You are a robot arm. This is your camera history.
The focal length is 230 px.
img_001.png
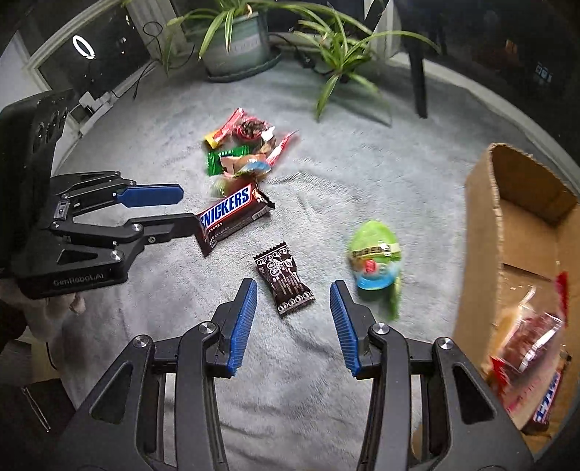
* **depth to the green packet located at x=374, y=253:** 0.149 meters
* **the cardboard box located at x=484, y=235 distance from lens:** 0.115 meters
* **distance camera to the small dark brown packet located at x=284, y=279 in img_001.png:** 0.164 meters
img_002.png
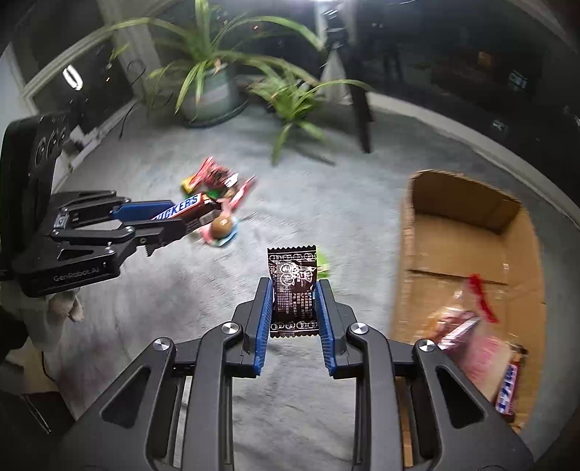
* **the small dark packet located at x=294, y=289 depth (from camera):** 0.121 meters
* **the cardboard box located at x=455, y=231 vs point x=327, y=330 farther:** the cardboard box located at x=455, y=231
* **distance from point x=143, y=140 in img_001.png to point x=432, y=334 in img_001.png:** 0.462 meters
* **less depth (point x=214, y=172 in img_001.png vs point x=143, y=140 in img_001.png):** point x=214, y=172 in img_001.png
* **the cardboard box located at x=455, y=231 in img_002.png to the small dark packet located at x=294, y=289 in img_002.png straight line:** 0.218 meters
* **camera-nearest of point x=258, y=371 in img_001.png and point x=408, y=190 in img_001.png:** point x=258, y=371 in img_001.png
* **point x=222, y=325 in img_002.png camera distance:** 0.079 meters
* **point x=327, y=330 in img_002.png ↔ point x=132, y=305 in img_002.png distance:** 0.260 meters
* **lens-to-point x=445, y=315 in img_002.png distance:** 0.140 meters
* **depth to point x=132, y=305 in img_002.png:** 0.223 meters
